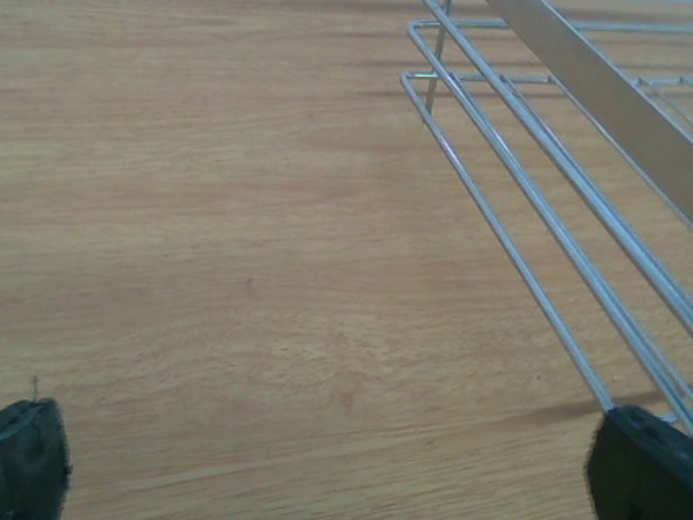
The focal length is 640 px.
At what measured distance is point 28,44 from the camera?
12.53 inches

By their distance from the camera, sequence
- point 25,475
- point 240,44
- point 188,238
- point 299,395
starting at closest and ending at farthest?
point 25,475, point 299,395, point 188,238, point 240,44

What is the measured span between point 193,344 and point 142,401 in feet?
0.08

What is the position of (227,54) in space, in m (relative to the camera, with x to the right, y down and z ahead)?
(-0.066, -0.114, 0.345)

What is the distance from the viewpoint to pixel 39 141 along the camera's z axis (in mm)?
268

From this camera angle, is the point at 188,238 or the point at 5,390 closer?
the point at 5,390

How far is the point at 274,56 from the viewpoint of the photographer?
1.155ft

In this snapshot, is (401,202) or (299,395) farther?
(401,202)

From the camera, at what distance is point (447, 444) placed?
0.667ft

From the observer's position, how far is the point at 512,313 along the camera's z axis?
9.75 inches

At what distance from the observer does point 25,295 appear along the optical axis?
21.2 centimetres

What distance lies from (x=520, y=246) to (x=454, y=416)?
96 mm

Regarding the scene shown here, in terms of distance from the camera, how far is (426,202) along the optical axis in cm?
28.5

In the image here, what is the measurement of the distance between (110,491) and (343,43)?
28.7cm

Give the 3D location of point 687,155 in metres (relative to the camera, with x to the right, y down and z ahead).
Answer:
(0.073, -0.023, 0.138)

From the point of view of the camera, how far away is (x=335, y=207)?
10.67 inches

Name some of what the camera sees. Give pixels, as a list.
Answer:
- rack [622, 141]
